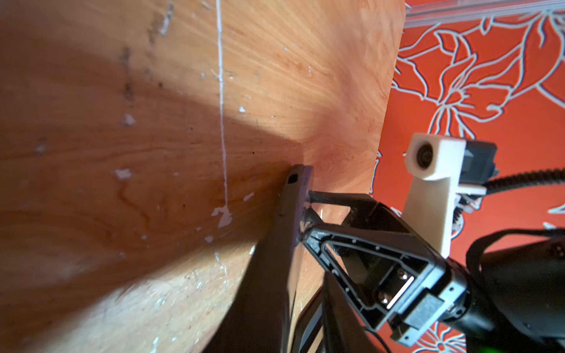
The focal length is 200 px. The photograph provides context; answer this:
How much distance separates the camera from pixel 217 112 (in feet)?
0.329

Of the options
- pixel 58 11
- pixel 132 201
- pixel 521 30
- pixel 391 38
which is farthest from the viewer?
pixel 521 30

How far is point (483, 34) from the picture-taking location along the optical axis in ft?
1.616

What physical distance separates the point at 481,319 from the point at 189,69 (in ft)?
0.901

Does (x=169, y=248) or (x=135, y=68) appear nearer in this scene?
(x=135, y=68)

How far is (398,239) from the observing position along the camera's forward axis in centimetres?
13.9

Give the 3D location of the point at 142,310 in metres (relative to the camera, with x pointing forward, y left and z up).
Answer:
(0.088, 0.065, -0.059)

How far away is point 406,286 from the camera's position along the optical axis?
13.2 cm

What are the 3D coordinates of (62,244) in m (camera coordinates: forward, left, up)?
(0.063, 0.071, -0.022)

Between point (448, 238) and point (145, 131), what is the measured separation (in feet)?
0.648

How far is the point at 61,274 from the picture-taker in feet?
0.210

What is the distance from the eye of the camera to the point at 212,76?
3.70 inches

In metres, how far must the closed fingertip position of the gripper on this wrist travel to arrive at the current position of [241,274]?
0.063

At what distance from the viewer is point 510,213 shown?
1.622ft

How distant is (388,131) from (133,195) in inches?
26.67

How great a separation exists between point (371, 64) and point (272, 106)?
0.898ft

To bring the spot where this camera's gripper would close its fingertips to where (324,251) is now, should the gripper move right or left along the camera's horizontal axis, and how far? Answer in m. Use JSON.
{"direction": "right", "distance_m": 0.027}

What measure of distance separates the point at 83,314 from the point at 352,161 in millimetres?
336

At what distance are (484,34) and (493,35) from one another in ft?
0.058

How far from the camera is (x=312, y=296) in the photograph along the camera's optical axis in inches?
12.01

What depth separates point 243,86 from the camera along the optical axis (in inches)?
4.38

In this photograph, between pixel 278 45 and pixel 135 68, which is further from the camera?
pixel 278 45

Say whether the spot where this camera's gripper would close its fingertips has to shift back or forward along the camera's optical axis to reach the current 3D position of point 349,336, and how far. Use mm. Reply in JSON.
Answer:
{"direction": "back", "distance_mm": 34}

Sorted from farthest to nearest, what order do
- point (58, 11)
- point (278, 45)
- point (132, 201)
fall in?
1. point (278, 45)
2. point (132, 201)
3. point (58, 11)

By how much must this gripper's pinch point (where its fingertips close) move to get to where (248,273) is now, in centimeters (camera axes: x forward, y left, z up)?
(-1.8, 1.4, 1.4)

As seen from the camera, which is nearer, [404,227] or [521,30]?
[404,227]

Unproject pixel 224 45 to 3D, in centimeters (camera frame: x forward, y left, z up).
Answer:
(9.6, 3.1, 5.6)
